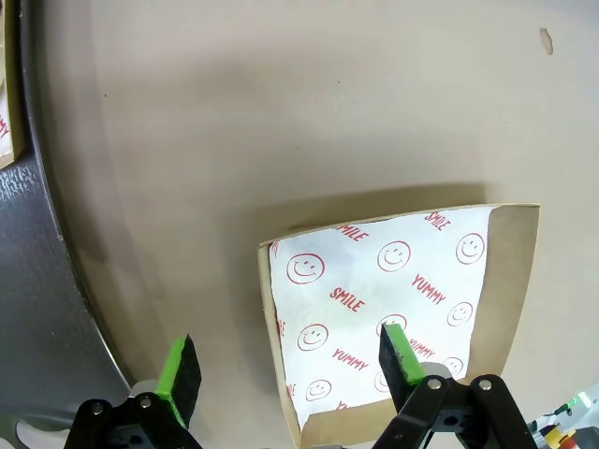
In the actual world, the spot at (259, 195) is how far from the spot at (130, 277)?

8.0 cm

In the actual world, the spot at (149, 332) is how far from the spot at (525, 130)?

23.9 cm

In the actual world, the spot at (183, 259) is how far from the spot at (445, 107)?

14.8 cm

Let me know the depth of the spot at (149, 332).

17.3 cm

If I'm looking through this camera, how far away is the spot at (259, 195)?

15.2 cm

How far from the camera would you say the spot at (130, 277) is?

16.1 cm

What distance separates the spot at (525, 130) from the camera?

15.3 cm

What depth would a depth sensor at the camera report for the spot at (445, 107)?

14.5 cm

